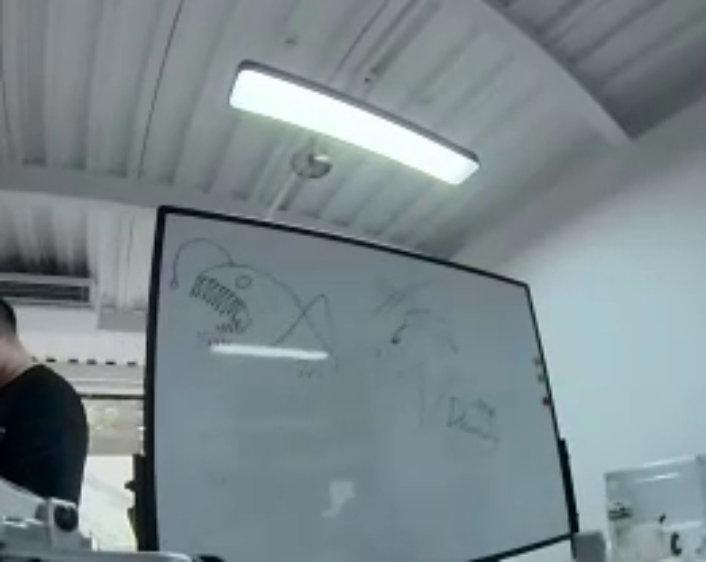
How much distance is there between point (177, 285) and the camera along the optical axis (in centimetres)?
89.1

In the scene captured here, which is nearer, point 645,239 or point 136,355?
point 645,239

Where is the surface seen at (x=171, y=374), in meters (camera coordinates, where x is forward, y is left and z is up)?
(0.787, 0.373, -0.174)

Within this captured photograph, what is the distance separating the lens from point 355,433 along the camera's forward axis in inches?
34.96

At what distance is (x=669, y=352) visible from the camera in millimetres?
1657

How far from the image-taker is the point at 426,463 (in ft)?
3.032

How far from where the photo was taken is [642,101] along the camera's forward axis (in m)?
2.121

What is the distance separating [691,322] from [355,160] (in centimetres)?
203.3

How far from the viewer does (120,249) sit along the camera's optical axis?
119.59 inches

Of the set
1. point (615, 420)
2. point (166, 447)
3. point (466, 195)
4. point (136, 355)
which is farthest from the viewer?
point (136, 355)

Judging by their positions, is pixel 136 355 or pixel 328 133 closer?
pixel 328 133

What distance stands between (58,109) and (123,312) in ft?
7.744

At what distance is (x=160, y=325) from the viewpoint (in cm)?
83.0

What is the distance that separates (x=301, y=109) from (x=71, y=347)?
13.638 feet

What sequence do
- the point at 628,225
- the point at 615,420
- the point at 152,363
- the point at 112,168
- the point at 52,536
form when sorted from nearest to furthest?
the point at 52,536 < the point at 152,363 < the point at 615,420 < the point at 628,225 < the point at 112,168

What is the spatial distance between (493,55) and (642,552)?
7.173 feet

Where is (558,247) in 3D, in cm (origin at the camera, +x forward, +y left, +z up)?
(242.0, -124.1, 25.8)

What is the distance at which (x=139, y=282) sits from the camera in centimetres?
347.8

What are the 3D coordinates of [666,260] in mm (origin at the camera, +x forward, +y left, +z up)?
(1801, -1545, 200)

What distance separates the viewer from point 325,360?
0.950 meters

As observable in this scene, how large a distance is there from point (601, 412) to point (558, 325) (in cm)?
58.4

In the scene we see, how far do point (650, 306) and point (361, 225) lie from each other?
6.641ft

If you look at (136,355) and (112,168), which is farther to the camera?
(136,355)
